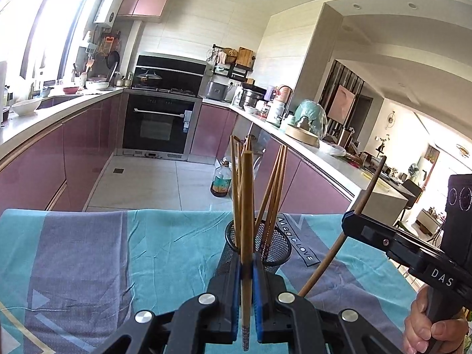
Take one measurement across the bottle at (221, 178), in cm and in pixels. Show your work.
Actual size ≈ 34.6 cm
Edges: (217, 196), (226, 160)
Size in pixels = √((226 - 217)² + (196 - 160)²) = 37 px
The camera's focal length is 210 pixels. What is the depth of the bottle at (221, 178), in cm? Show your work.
Depth = focal length × actual size / size in pixels = 210 × 34.6 / 37 = 196.4 cm
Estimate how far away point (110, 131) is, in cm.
160.1
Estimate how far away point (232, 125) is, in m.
2.152
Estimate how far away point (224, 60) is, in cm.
216.9
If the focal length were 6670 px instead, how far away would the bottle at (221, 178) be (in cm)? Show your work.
Depth = focal length × actual size / size in pixels = 6670 × 34.6 / 37 = 6237.4 cm
